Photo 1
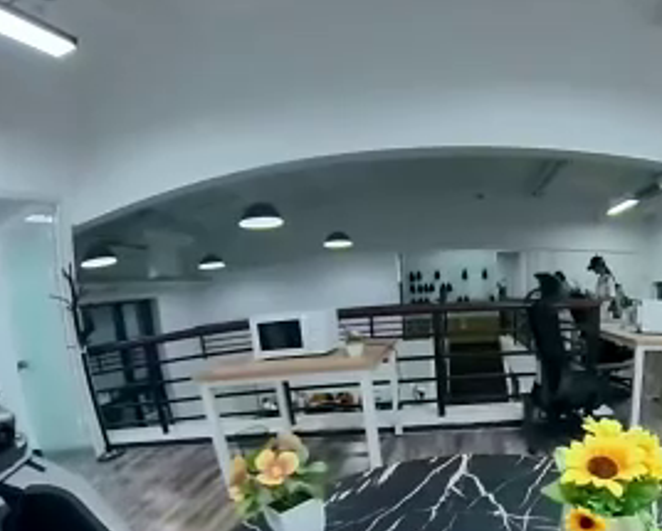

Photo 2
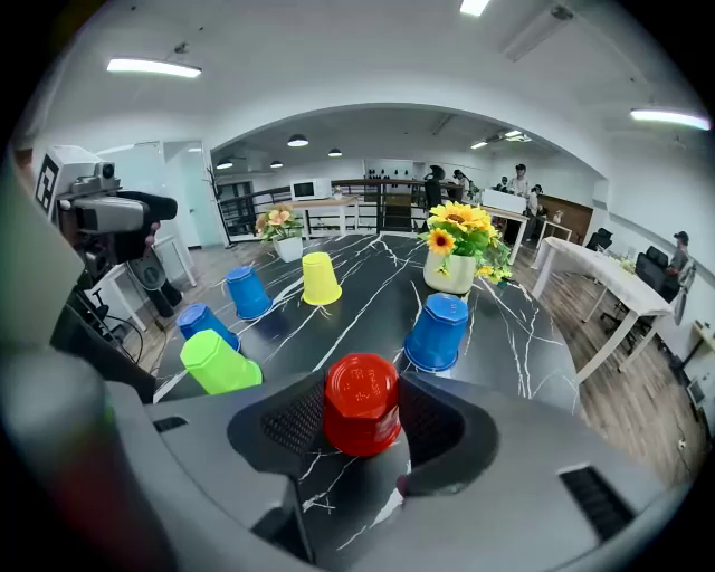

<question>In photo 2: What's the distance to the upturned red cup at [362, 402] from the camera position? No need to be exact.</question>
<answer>0.1 meters.</answer>
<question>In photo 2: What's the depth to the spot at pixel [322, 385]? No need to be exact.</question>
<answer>Around 0.1 meters.</answer>
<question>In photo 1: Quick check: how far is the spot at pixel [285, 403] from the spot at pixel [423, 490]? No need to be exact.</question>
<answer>2.6 meters or so.</answer>
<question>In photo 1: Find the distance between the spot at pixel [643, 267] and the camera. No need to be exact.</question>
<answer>Roughly 4.3 meters.</answer>
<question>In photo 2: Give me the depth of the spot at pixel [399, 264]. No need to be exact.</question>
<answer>0.4 meters from the camera.</answer>
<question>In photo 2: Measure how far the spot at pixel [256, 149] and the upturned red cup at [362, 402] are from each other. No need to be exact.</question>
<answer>Around 5.9 meters, point to point.</answer>
